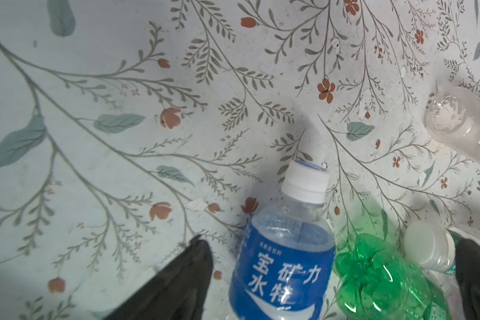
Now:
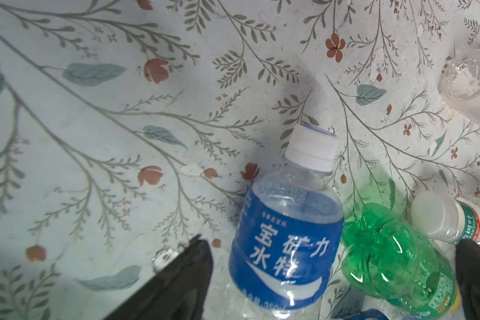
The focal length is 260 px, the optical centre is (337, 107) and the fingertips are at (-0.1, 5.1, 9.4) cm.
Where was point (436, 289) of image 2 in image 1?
[428, 319]
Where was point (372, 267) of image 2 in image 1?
[365, 298]
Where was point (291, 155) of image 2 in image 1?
[286, 189]
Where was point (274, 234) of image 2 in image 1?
[270, 262]
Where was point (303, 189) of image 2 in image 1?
[298, 221]
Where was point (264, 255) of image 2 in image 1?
[261, 283]
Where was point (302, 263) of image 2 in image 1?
[296, 289]
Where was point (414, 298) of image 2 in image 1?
out of view
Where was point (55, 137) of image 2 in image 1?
[82, 178]
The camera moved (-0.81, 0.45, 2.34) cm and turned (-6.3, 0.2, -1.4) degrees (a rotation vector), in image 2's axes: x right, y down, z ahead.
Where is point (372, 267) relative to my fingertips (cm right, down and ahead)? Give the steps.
Match in image 1: (365, 298)
Lens distortion: small, but non-square pixels can throw off triangulation
Estimated depth ≈ 18.9 cm
Right of the camera ≈ 2.6 cm
Down from the camera ≈ 11.0 cm
From the fingertips = (right, down, depth) − fingertips = (2.6, 11.0, 18.9) − (-0.1, 5.1, 9.4) = (2.7, 5.9, 9.5) cm
Between the fingers? no
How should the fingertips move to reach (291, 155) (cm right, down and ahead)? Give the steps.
Match in image 1: (286, 189)
Lens distortion: small
With the camera's turn undone = (286, 189) rotated by (6.3, -0.2, 1.4) degrees = (285, 157)
Parallax in x = 285 − 291 = -6 px, too small to triangulate
Estimated depth ≈ 15.3 cm
Right of the camera = (x − centre x) × depth / focal length = (291 − 337) × 15.3 / 260 = -2.7 cm
Down from the camera = (y − centre y) × depth / focal length = (155 − 107) × 15.3 / 260 = 2.8 cm
From the fingertips = (right, down, depth) − fingertips = (-2.7, 2.8, 15.3) − (-0.1, 5.1, 9.4) = (-2.6, -2.3, 5.9) cm
Between the fingers? no
